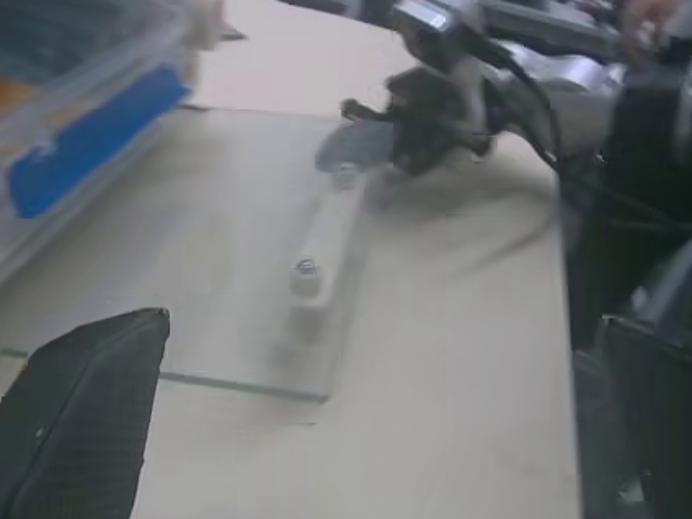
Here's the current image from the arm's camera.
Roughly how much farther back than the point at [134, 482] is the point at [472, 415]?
about 0.188 m

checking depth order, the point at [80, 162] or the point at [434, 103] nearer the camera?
the point at [80, 162]

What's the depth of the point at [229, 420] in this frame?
about 0.241 m

